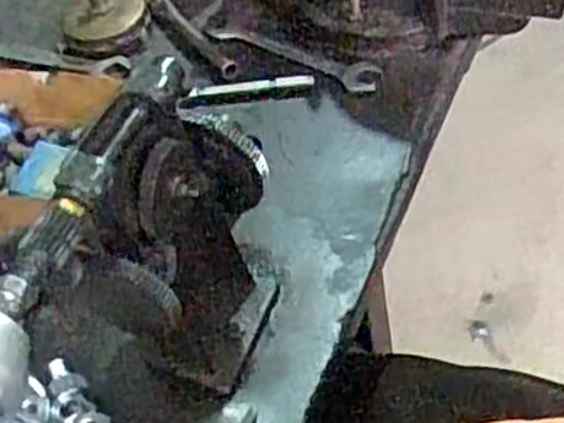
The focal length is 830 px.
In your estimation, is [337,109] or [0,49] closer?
[337,109]

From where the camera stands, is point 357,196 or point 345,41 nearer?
point 357,196

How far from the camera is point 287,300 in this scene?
1.756 feet

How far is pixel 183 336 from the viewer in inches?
20.20

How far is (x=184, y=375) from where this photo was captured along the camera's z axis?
50.4 centimetres

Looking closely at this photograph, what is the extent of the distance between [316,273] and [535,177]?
0.92 metres

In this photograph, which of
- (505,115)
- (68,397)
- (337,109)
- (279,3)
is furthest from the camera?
(505,115)

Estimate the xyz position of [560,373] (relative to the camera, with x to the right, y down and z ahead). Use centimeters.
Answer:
(38.3, 22.2, 114.5)

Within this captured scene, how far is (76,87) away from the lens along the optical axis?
0.67 meters

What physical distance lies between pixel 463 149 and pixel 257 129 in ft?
2.67

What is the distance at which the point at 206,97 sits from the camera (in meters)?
0.67

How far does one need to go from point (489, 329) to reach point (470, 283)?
0.283 ft

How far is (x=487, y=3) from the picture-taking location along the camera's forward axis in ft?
2.19

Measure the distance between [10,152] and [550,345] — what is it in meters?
0.82

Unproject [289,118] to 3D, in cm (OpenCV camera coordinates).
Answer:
(0.6, -7.4, 65.5)

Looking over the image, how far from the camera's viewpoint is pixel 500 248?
1288mm

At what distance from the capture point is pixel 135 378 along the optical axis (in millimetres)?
503

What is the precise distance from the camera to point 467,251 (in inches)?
50.67

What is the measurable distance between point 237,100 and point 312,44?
0.09 metres

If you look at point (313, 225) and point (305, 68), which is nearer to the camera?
point (313, 225)

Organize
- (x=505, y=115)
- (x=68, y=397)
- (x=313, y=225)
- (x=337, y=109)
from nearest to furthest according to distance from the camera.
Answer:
(x=68, y=397), (x=313, y=225), (x=337, y=109), (x=505, y=115)

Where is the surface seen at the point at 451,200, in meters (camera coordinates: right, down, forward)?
(0.278, -0.018, 1.353)

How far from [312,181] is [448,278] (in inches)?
27.02
